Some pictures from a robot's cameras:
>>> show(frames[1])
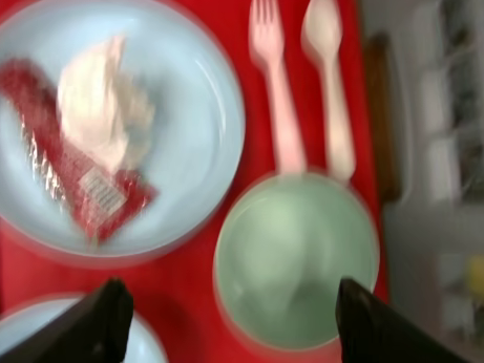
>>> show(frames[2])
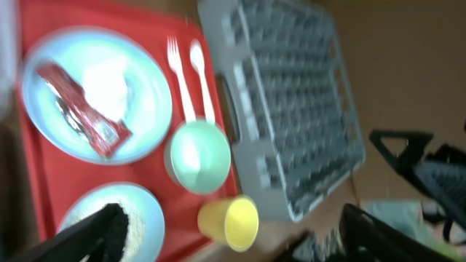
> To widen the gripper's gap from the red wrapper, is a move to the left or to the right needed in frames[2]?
right
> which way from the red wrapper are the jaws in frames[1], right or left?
right
